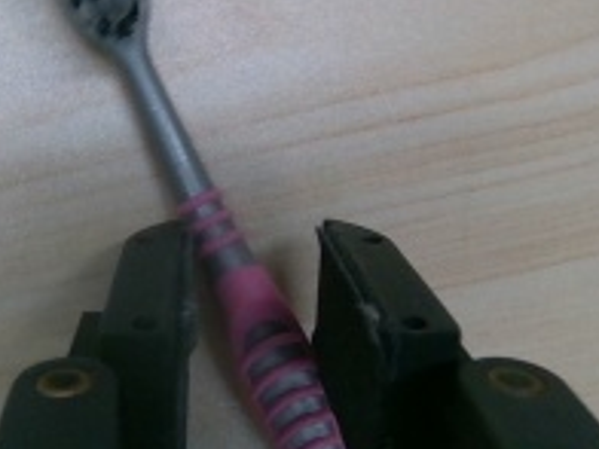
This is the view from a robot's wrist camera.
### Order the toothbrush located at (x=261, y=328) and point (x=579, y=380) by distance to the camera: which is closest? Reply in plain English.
Going with the toothbrush located at (x=261, y=328).

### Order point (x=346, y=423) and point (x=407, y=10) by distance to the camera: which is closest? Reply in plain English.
Going with point (x=346, y=423).

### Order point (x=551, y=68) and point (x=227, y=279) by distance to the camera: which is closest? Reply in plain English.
Going with point (x=227, y=279).

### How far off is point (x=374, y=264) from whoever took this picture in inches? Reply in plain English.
Point (x=374, y=264) sits about 3.4 inches away.

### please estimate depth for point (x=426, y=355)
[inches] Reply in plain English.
Roughly 3.0 inches from the viewpoint.

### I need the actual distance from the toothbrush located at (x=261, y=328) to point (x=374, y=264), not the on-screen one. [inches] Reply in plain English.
That's roughly 0.7 inches.

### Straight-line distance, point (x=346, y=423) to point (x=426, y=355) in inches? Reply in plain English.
Close to 0.6 inches.

